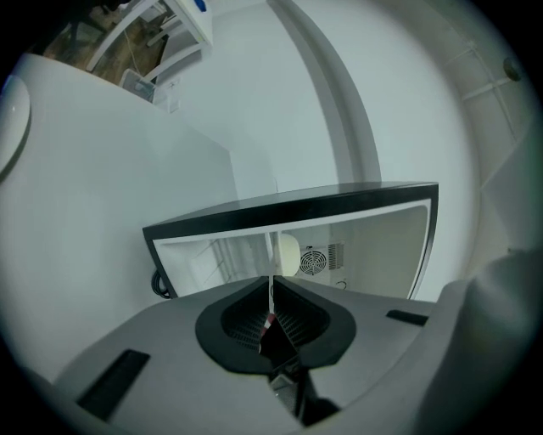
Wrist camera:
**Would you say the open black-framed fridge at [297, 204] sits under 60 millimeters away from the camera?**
no

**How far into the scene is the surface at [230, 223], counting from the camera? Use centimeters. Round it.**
14

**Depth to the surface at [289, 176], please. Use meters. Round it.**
0.66

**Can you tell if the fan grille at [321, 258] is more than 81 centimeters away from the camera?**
no

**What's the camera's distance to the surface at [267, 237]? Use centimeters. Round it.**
18

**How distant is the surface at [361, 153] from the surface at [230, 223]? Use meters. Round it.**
0.76

